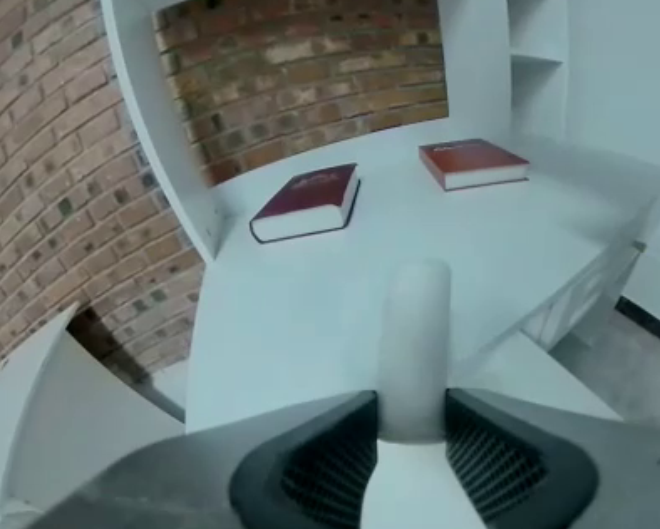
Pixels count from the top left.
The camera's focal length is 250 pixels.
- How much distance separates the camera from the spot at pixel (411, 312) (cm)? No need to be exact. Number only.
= 11
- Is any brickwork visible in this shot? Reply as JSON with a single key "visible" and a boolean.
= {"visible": true}
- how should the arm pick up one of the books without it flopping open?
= Grip it by the spine, keeping the covers closed.
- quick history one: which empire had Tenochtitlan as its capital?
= The Aztec Empire
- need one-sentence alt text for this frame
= A gripper holds a white cylindrical object over a white desk with two red books on it.
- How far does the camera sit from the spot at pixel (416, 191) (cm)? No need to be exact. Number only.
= 42
